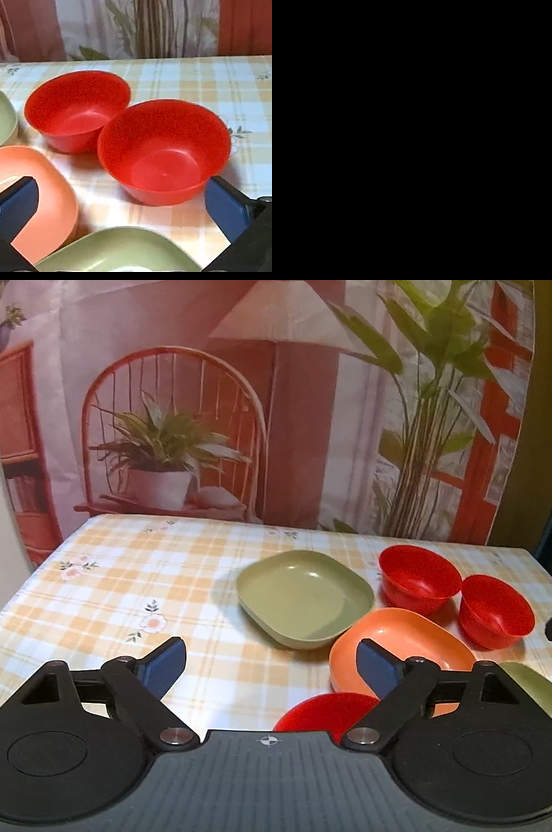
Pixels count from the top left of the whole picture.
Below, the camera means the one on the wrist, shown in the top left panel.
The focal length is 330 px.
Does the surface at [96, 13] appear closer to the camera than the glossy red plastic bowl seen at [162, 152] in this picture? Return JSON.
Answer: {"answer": false}
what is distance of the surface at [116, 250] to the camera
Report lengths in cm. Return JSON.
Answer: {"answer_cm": 26.5}
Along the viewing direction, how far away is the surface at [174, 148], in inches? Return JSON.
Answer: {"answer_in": 13.8}
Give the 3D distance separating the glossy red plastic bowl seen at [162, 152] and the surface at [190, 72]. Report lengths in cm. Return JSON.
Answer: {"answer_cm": 17.5}
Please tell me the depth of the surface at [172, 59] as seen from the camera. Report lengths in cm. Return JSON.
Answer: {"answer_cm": 51.8}
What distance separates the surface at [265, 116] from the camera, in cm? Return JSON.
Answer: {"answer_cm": 38.7}
